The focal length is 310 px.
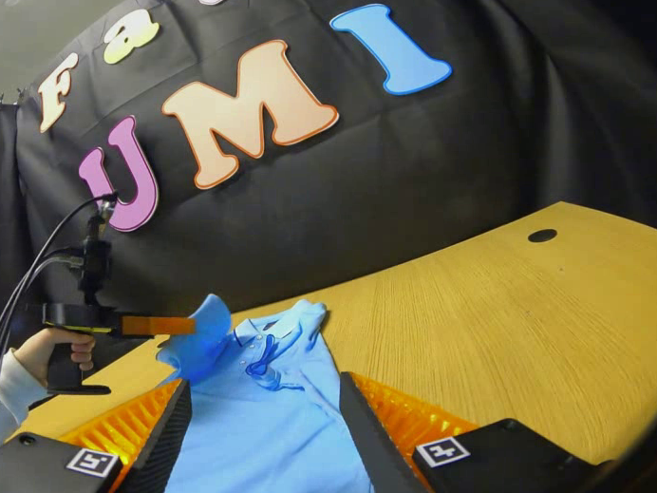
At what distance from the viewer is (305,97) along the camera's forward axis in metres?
0.583

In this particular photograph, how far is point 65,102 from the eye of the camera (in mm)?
617

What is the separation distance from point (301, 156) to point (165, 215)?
369 mm

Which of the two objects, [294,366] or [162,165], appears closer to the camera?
[294,366]

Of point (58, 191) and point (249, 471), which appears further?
point (58, 191)

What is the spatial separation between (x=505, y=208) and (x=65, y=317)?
77.2 cm

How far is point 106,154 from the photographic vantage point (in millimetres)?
631

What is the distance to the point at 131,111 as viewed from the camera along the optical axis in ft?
2.012

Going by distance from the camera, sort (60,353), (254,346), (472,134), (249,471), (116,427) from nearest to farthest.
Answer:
(116,427)
(249,471)
(60,353)
(254,346)
(472,134)

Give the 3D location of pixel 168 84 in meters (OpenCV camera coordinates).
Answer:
(-0.386, -0.490, 0.603)

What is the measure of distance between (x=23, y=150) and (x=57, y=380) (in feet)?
3.760

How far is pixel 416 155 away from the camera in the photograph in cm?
57.7

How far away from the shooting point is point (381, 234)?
24.74 inches

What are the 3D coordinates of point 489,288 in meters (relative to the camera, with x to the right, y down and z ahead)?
(0.225, 0.062, 0.372)

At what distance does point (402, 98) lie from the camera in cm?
55.4

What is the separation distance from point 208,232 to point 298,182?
0.249 meters

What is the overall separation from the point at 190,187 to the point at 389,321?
0.543 m

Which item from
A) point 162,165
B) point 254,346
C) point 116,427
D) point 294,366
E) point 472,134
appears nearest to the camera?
point 116,427

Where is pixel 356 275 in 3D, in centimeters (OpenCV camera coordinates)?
(6.3, 7.2, 66.0)

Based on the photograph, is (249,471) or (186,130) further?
(186,130)

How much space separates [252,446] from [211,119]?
70.0 centimetres

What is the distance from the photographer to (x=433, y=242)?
0.621 m

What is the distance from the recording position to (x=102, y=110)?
0.615 meters
